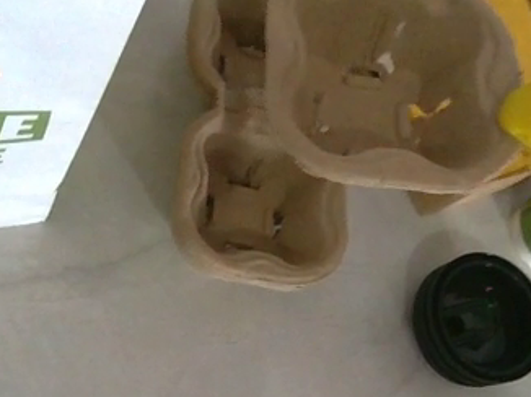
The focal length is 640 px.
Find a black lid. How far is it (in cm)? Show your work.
Location: (479, 319)
Opposite edges: (449, 263), (508, 380)
Size in the image = √((508 - 449)² + (380 - 263)²) = 131 px
Actual size ≈ 8.7 cm
Depth = focal length · actual size / size in the image = 640 · 8.7 / 131 = 42.5 cm
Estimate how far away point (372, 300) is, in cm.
45.2
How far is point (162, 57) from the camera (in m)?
0.44
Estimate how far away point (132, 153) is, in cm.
40.6
